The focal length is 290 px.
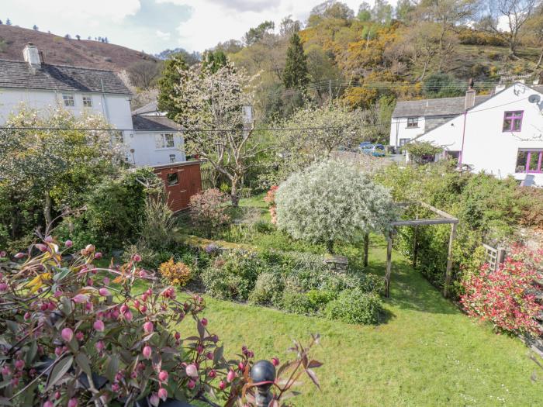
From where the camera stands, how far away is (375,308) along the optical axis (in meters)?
6.28

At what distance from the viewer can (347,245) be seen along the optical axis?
356 inches

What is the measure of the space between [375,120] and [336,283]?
112ft

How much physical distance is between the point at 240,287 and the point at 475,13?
62040 mm

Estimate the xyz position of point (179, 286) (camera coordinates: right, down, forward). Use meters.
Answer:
(-2.30, 2.07, 7.22)

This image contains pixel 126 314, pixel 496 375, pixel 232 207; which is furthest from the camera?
pixel 232 207

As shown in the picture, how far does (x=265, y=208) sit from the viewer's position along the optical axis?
558 inches

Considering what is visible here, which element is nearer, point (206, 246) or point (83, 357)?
point (83, 357)

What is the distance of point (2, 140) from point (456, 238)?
12.1 meters

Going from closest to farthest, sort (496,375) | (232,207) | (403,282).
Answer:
1. (496,375)
2. (403,282)
3. (232,207)

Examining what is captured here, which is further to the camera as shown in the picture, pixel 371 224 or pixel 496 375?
pixel 371 224

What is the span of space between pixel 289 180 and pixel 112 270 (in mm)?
6748

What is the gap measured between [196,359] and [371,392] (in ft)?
13.9

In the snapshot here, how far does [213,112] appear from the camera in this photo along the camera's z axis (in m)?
13.0

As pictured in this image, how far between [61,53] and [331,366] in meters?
89.2

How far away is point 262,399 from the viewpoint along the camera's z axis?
1243mm

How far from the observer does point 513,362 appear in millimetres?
5059

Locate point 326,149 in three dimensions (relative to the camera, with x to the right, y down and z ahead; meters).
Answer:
(2.95, -2.93, 15.57)

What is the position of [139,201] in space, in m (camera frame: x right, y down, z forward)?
(-4.40, -0.08, 9.62)

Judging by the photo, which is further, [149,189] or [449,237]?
[149,189]

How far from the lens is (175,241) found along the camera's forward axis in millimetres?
8734

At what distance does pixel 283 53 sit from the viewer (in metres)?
41.9

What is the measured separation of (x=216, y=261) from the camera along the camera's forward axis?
7.55m
